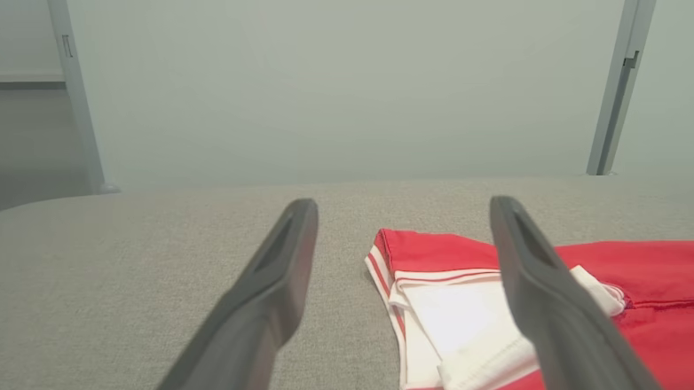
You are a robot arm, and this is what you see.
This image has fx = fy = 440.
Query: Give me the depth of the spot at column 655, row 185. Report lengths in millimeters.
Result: 513 millimeters
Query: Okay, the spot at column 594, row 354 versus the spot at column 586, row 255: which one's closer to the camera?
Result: the spot at column 594, row 354
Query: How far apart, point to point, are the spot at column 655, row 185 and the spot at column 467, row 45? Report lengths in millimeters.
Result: 402 millimeters
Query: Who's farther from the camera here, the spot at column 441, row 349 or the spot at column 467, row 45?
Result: the spot at column 467, row 45
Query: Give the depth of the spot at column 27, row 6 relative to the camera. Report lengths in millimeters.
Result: 2518 millimeters
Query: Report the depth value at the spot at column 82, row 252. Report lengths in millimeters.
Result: 404 millimeters
